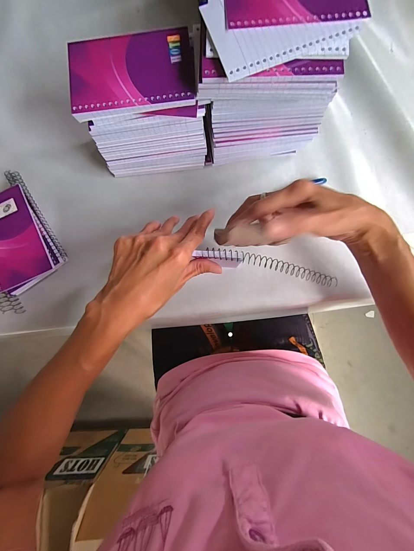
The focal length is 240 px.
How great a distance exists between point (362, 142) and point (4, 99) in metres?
0.557

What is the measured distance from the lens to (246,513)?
16.4cm

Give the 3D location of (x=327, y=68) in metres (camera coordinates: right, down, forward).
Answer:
(0.111, -0.190, 0.225)

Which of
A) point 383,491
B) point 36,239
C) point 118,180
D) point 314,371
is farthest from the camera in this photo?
point 314,371

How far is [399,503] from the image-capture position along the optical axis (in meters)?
0.163

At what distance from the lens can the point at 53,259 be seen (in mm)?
331

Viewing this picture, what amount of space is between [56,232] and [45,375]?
214mm

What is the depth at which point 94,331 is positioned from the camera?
0.222 meters

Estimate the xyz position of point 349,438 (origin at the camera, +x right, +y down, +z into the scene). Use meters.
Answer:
(0.123, 0.140, 0.210)

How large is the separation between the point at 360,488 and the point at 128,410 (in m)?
1.209

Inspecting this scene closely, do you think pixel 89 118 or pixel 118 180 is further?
pixel 118 180

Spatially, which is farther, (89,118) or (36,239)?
(36,239)

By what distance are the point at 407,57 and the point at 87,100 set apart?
0.467 meters

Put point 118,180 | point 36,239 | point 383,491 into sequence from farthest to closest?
point 118,180 → point 36,239 → point 383,491

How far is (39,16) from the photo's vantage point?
1.382 ft

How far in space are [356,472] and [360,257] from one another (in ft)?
0.660

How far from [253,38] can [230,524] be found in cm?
39.0

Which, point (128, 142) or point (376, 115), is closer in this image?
point (128, 142)

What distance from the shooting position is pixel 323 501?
6.55 inches

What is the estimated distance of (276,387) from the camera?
35.4 centimetres

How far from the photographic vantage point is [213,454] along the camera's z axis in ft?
0.763

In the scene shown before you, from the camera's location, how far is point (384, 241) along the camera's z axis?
0.803 feet

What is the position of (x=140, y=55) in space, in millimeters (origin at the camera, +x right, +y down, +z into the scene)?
(-70, -234, 259)
